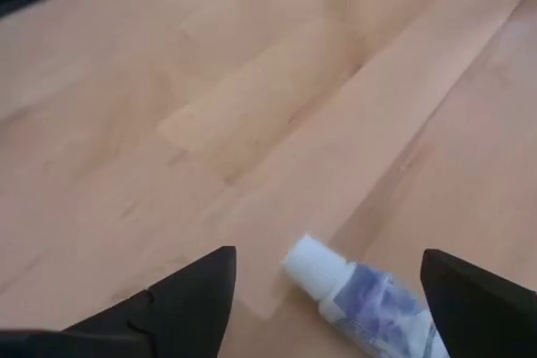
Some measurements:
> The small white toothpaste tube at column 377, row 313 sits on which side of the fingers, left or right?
Pretty sure it's right.
